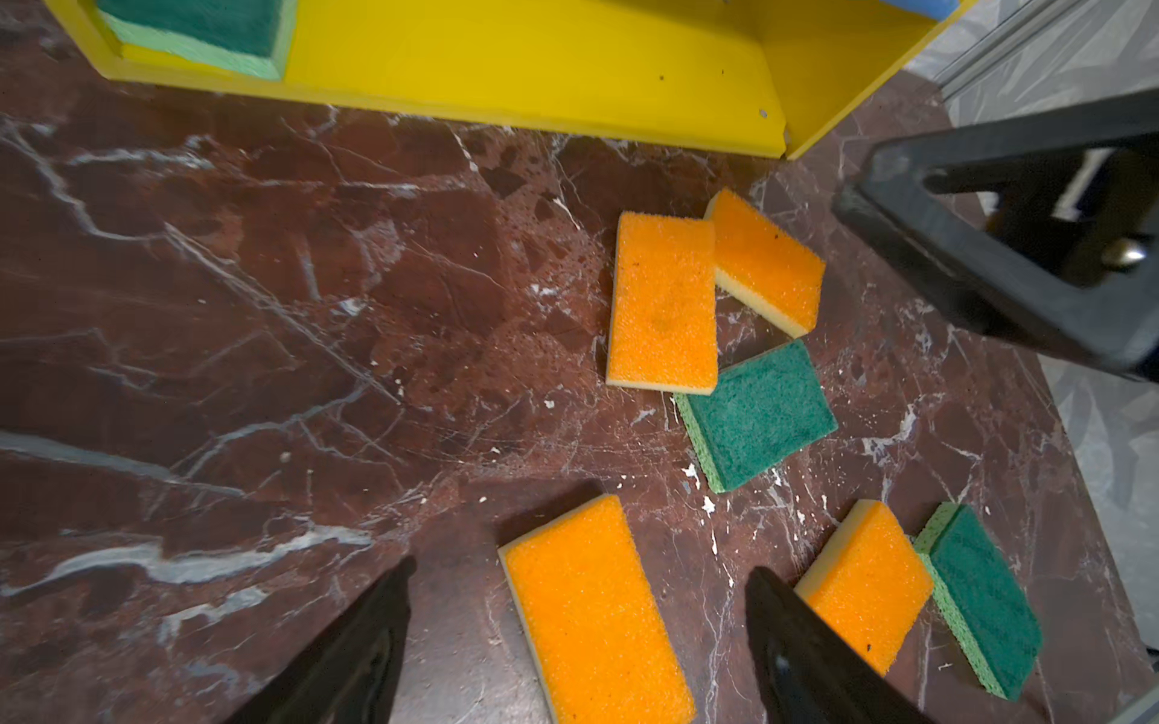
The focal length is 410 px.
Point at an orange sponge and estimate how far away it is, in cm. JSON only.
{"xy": [605, 659], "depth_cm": 21.1}
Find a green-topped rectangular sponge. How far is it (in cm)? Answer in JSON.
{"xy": [980, 596], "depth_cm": 31.9}
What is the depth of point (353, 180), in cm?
24.5
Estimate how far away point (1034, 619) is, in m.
0.334
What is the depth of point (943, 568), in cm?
31.5
